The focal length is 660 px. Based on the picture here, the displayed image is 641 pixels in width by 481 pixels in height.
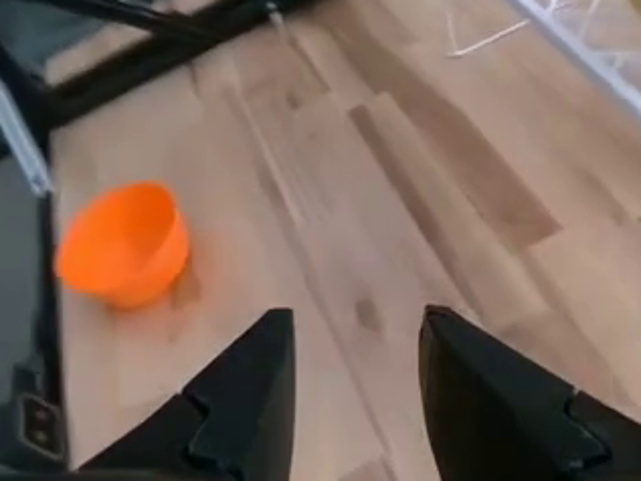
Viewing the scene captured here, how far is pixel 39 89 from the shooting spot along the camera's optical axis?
0.768 metres

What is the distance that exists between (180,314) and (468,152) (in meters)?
0.273

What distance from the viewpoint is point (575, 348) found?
416 mm

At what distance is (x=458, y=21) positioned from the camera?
0.659m

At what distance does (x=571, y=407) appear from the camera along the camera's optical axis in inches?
2.82

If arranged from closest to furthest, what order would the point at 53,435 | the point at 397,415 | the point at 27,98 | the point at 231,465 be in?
the point at 231,465 < the point at 397,415 < the point at 53,435 < the point at 27,98

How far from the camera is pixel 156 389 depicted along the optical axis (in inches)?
19.89

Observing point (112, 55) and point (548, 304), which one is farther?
point (112, 55)

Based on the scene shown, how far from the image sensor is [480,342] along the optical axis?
91 mm

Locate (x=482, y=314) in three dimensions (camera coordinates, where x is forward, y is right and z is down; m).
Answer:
(0.453, 0.110, 0.050)

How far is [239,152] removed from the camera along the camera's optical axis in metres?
0.647

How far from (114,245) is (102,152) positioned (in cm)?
16.6

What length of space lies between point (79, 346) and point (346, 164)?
0.919ft

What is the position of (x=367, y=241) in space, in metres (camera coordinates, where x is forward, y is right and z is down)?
(0.525, 0.037, 0.000)

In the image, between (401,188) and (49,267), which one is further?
(49,267)

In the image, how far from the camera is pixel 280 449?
0.275ft

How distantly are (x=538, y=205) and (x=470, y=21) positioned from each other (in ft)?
0.828

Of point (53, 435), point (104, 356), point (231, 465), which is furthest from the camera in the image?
point (104, 356)

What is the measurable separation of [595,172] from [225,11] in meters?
0.498

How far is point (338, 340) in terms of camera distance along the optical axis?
478mm

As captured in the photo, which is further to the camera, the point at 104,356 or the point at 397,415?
the point at 104,356

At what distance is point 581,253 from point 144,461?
0.441 meters

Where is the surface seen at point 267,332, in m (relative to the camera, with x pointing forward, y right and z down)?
(0.094, -0.008, 0.013)
